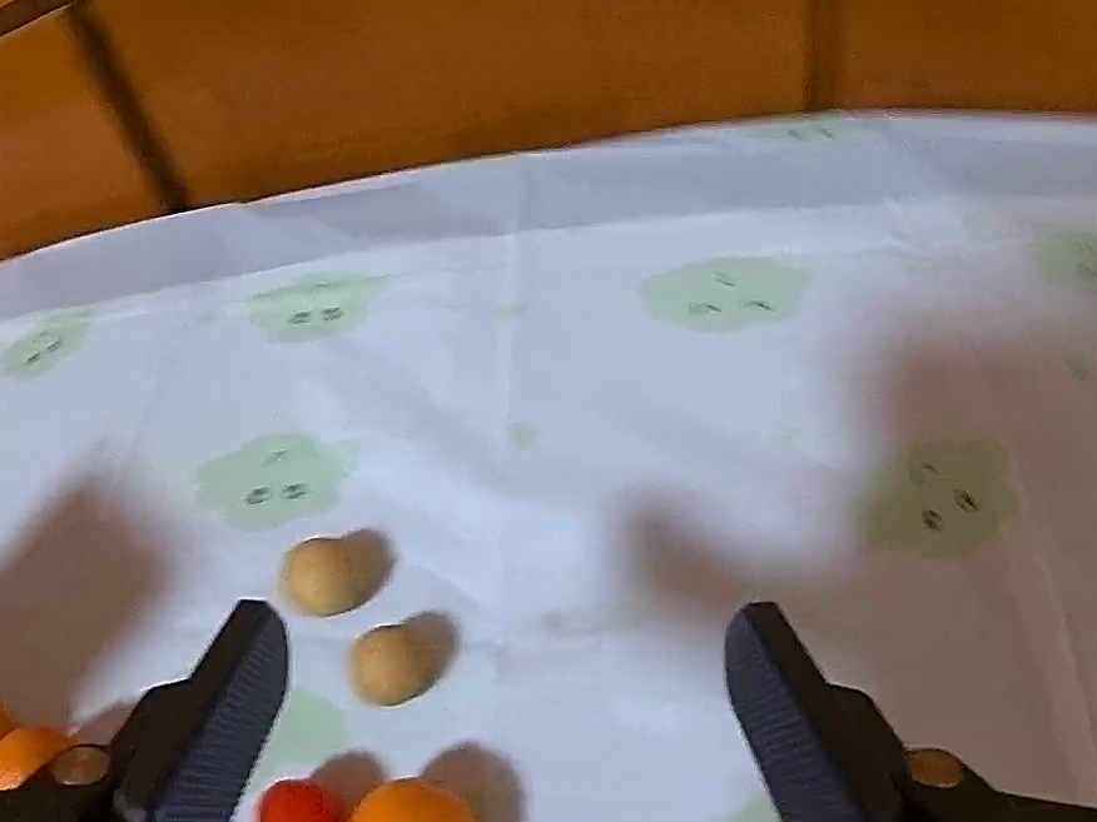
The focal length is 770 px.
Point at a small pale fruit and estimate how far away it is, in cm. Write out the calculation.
Location: (392, 667)
Edge pixels: (371, 629), (407, 700)
Size in pixels = √((407 − 371)² + (700 − 629)²) = 80 px
Actual size ≈ 2.3 cm
Depth = focal length × actual size ÷ size in pixels = 770 × 2.3 ÷ 80 = 22.1 cm
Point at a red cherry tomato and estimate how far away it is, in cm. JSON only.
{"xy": [302, 820], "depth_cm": 18.0}
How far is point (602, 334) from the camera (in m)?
0.299
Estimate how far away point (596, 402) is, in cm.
27.8
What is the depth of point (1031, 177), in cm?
31.4
